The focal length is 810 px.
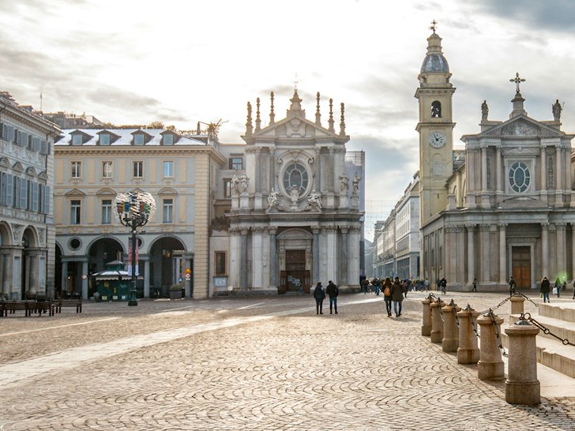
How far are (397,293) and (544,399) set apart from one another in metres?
23.0

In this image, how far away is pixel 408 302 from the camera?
47816mm

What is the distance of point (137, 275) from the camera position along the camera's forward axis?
6119cm

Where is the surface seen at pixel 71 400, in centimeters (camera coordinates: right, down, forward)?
(-266, 233, 1119)

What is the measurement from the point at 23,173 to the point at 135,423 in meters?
49.3

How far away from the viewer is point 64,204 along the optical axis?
6835 cm

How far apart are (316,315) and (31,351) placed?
1739 centimetres

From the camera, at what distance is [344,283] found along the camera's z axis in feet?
227

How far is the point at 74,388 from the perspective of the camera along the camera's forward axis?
1235 centimetres

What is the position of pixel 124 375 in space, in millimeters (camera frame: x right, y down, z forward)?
(-2521, 2545, 13945)

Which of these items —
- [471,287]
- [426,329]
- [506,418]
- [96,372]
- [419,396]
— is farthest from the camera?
[471,287]

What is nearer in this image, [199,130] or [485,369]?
[485,369]

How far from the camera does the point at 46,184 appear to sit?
6042 cm

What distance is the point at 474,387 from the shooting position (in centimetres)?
1092

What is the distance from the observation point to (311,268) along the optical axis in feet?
227

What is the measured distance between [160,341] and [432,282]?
59468 mm

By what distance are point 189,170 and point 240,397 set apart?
5671 centimetres

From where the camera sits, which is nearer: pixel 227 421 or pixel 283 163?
pixel 227 421

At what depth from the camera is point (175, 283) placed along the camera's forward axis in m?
68.5

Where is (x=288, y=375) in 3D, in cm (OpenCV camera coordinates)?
(8, 253, 1331)

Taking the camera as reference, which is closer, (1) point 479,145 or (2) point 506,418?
(2) point 506,418

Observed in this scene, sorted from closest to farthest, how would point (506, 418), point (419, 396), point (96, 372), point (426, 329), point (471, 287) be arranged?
point (506, 418) < point (419, 396) < point (96, 372) < point (426, 329) < point (471, 287)

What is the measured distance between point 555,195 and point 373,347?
2168 inches
